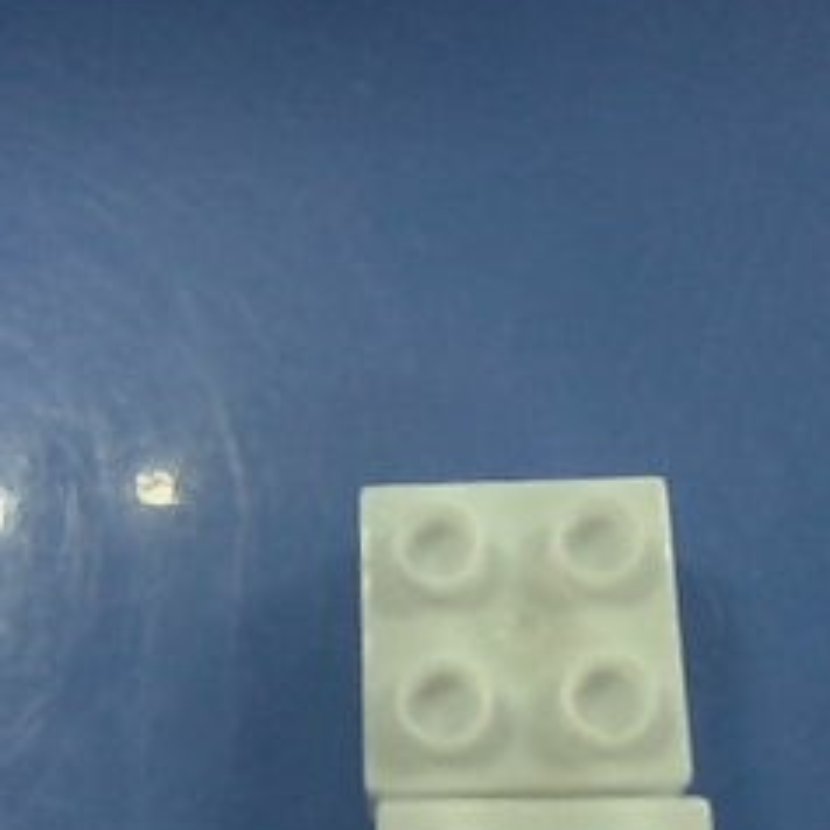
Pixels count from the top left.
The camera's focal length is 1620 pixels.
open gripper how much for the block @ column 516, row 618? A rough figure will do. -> 3 cm.
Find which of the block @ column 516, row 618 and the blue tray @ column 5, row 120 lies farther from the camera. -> The blue tray.
